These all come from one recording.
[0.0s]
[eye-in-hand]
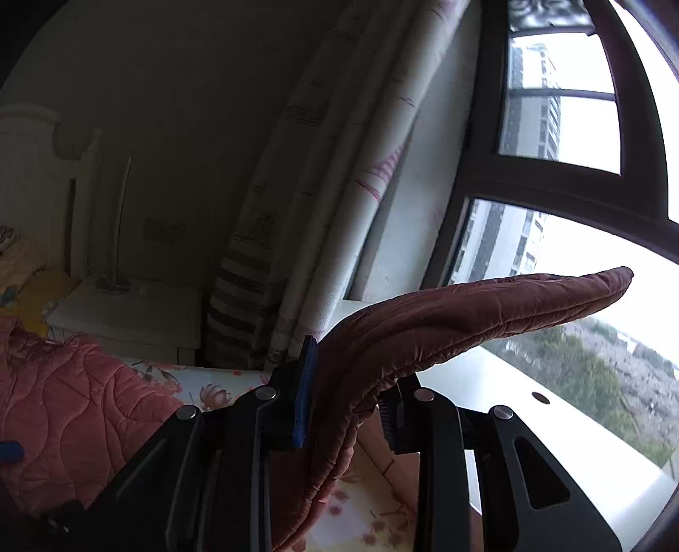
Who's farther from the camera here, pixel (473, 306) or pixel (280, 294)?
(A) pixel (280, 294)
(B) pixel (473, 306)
A
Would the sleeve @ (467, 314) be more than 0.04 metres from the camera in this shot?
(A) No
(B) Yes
B
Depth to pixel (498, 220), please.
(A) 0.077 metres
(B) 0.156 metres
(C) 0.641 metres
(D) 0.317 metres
C
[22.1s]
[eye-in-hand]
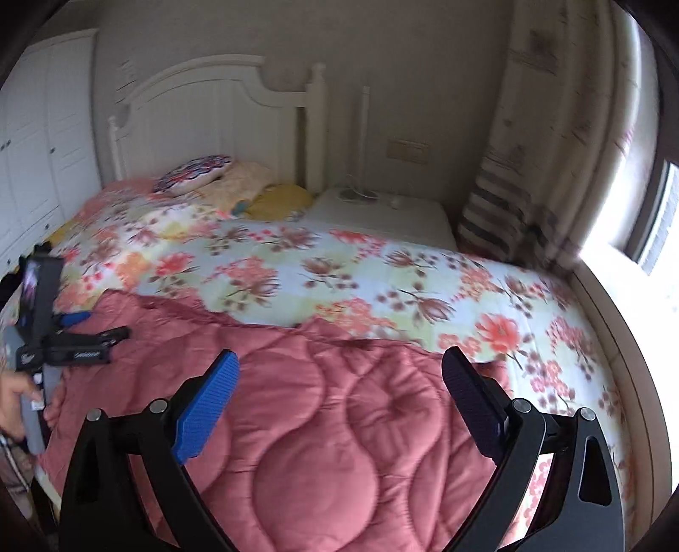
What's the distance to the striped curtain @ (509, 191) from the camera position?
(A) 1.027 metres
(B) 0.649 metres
B
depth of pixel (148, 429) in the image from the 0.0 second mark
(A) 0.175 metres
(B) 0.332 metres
A
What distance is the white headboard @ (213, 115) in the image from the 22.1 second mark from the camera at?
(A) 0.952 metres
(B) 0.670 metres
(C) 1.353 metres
A
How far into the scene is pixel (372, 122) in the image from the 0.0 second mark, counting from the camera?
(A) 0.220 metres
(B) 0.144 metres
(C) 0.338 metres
C
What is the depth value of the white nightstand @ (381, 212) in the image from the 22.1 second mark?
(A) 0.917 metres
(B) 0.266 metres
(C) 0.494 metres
A
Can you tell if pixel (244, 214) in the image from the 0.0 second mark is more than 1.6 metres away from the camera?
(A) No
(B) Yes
A
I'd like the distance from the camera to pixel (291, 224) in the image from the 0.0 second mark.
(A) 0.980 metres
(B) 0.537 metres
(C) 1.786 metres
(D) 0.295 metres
B
